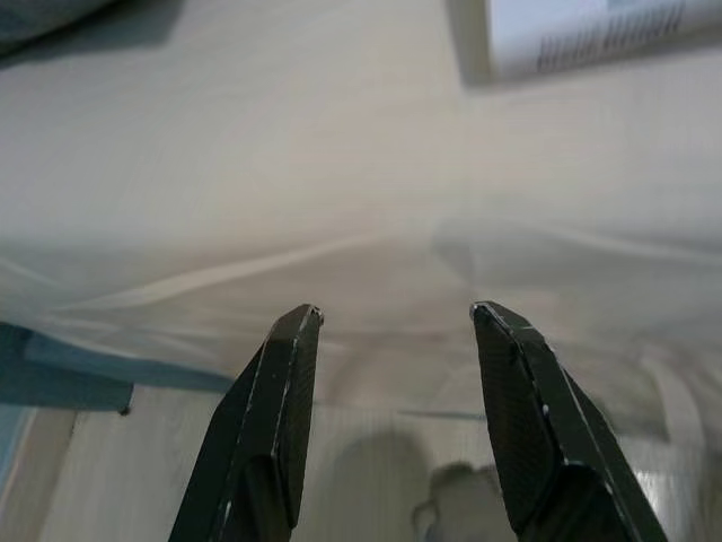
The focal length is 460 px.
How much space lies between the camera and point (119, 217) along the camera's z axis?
0.640 ft

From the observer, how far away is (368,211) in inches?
6.36

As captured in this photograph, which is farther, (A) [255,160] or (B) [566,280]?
(A) [255,160]

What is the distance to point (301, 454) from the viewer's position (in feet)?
0.285

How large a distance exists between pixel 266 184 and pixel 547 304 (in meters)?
0.110

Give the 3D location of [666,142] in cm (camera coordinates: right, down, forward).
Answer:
(7.7, -3.3, 11.9)

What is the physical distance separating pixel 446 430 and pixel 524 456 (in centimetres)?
46.2

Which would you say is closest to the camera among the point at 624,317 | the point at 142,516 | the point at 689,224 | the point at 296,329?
the point at 296,329

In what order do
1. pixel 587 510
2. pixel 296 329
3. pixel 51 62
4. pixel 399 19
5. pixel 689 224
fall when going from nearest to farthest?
pixel 587 510 → pixel 296 329 → pixel 689 224 → pixel 399 19 → pixel 51 62

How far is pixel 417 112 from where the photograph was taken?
6.65 inches

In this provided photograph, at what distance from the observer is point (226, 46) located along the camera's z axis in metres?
0.219

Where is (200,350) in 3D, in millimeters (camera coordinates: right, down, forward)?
(-97, 46, 273)

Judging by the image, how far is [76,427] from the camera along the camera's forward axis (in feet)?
1.926

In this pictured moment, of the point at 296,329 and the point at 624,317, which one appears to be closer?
the point at 296,329

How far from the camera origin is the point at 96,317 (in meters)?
0.269

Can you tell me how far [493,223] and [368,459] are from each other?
1.411 ft

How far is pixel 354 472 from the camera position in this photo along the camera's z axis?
51.0 centimetres

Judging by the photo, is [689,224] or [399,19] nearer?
[689,224]

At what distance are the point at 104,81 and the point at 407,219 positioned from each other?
180 millimetres

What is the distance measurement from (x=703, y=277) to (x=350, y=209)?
0.354 feet

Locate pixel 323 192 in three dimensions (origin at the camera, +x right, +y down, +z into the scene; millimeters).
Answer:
(-15, -29, 170)

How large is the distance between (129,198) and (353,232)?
10.3 cm

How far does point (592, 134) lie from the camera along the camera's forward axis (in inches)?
5.49
